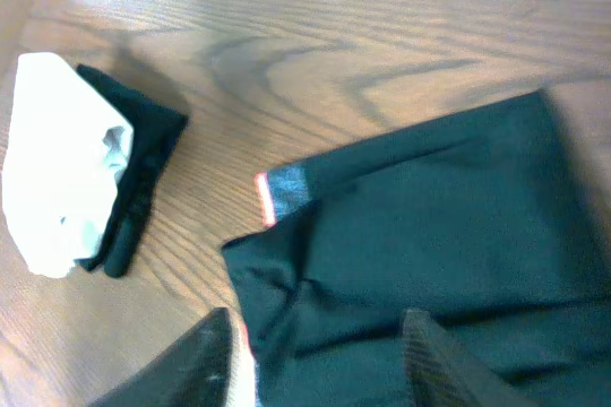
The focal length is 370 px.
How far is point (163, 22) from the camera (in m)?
0.470
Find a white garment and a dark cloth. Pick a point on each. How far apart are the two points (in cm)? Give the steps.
White garment: at (69, 133), depth ≈ 36.4 cm
Dark cloth: at (439, 226), depth ≈ 25.6 cm
Offset in the image plane ≈ 34.4 cm
Depth offset = 36.4 - 25.6 = 10.8 cm
Distance = √(offset in the image plane² + depth offset²) = √(34.4² + 10.8²) = 36.1 cm
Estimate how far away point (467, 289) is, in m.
0.238
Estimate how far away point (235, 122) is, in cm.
37.9
